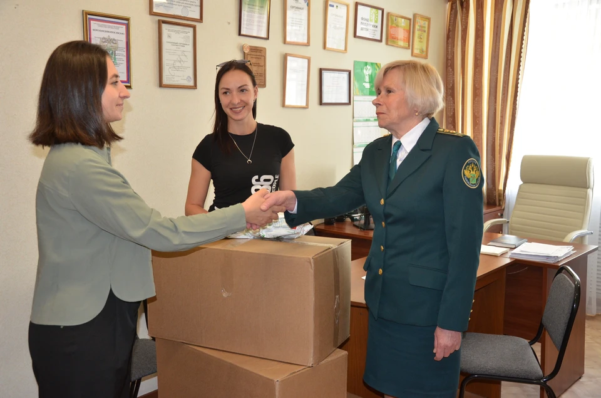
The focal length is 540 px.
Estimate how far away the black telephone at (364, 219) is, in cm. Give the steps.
Edge pixels: (364, 205), (364, 230)
True size across the view ≈ 16.8 cm
Size in the image = 230 - 205 = 25 px
Depth = focal length · true size / size in the image = 540 · 16.8 / 25 = 362.9 cm
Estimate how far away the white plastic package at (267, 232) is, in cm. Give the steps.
Edge pixels: (232, 234), (309, 233)
True size across the view ≈ 24.5 cm
Size in the image = √((309 - 232)² + (234 - 233)²) = 77 px
Depth = focal length · true size / size in the image = 540 · 24.5 / 77 = 171.8 cm
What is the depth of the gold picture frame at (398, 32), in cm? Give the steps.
Edge pixels: (398, 14), (398, 47)
True size across the view ≈ 26.9 cm
Size in the image = 47 - 14 = 33 px
Depth = focal length · true size / size in the image = 540 · 26.9 / 33 = 440.2 cm
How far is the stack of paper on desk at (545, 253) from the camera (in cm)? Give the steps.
Edge pixels: (513, 249), (569, 255)
True size across the view ≈ 31.8 cm
Size in the image = √((569 - 513)² + (255 - 249)²) = 56 px
Depth = focal length · true size / size in the image = 540 · 31.8 / 56 = 306.6 cm
